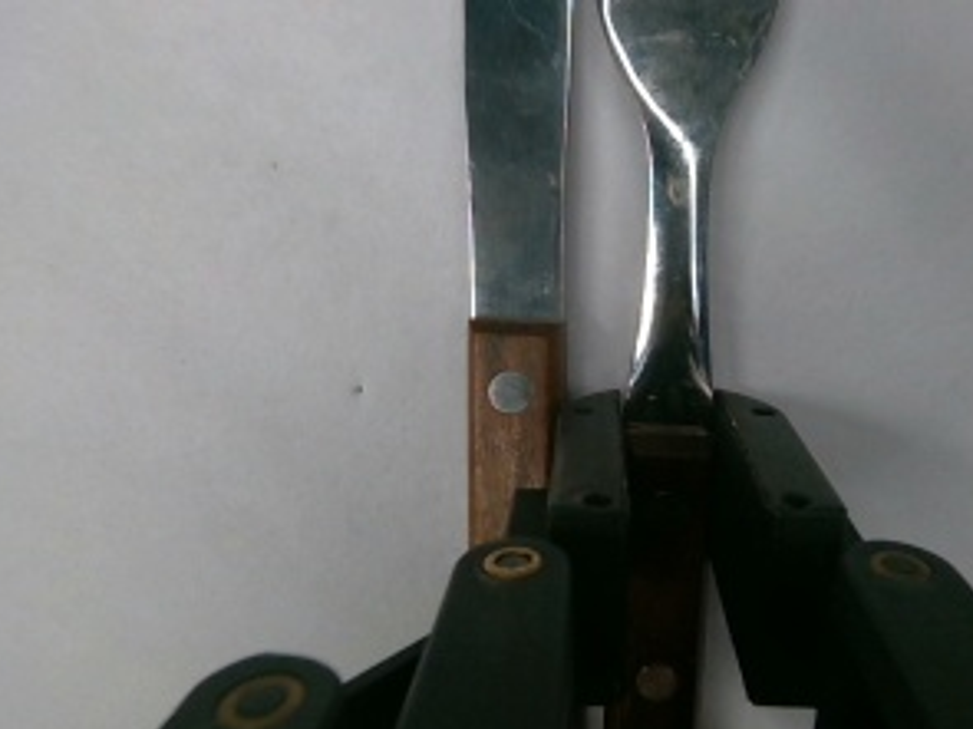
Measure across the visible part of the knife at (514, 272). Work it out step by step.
True span ≈ 1.2 cm
Edges: (473, 272), (559, 272)
Apparent span = 559 − 473 = 86 px
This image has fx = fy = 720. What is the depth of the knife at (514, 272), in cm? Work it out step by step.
Distance from the camera = focal length × true span / apparent span = 720 × 1.2 / 86 = 10.0 cm
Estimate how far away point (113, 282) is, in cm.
10.8
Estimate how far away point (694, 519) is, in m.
0.090
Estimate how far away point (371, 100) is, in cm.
9.9
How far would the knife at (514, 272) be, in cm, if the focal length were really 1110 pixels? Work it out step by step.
Distance from the camera = focal length × true span / apparent span = 1110 × 1.2 / 86 = 15.5 cm
